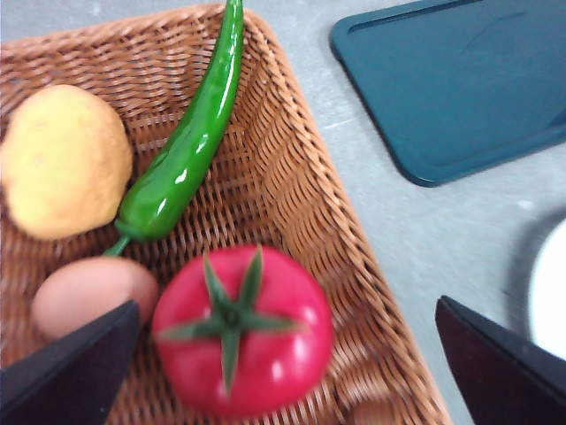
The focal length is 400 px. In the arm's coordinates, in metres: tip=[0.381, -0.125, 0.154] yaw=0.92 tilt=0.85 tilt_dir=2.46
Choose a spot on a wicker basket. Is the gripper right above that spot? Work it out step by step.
Wicker basket: pixel (327, 222)
Spot straight below the gripper: (288, 340)
Gap right in the image ≈ 0.022 m
Gap up in the image ≈ 0.064 m
Image right, in the arm's axes = (cos(yaw), sin(yaw)) = (cos(0.92), sin(0.92)) = (0.606, 0.796)
Image up, in the arm's axes = (-sin(yaw), cos(yaw)) = (-0.796, 0.606)
Move = gap right * image right + gap up * image up = 0.022 * (0.606, 0.796) + 0.064 * (-0.796, 0.606) = (-0.038, 0.056) m
New position = tip + move = (0.381, -0.125) + (-0.038, 0.056) = (0.343, -0.069) m
Distance to move = sqrt((-0.038)^2 + 0.056^2) = 0.068 m
Lined up (within 0.02 m)? 0.068 >= 0.02, so no
